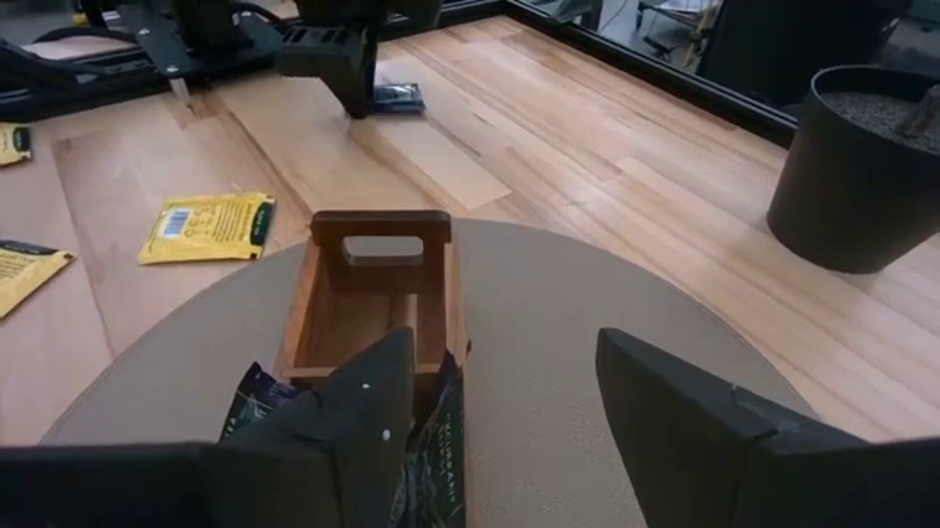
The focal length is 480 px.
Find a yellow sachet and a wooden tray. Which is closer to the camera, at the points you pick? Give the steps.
Yellow sachet: pixel (210, 228), depth: about 31.4 cm
Wooden tray: pixel (367, 294), depth: about 26.9 cm
Compare the depths: 26.9 < 31.4
Closer: wooden tray
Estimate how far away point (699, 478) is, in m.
0.069
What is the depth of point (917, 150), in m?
0.244
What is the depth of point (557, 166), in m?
0.393
